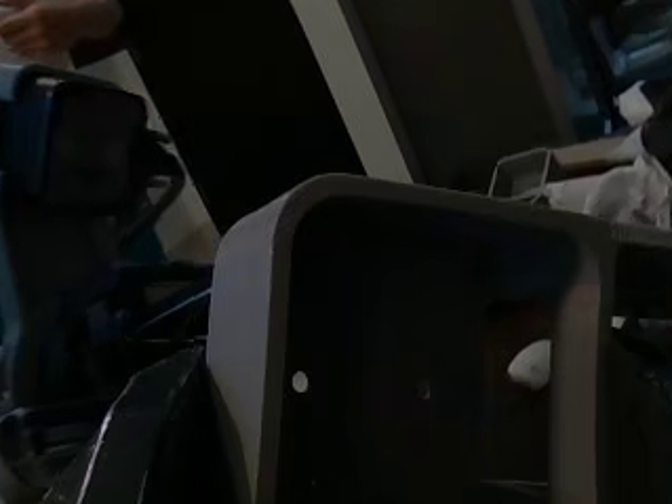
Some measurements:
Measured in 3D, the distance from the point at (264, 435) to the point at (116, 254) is 19.0 cm.
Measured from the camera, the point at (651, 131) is 58.3 cm away.
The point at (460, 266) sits 11.0 cm from the camera.
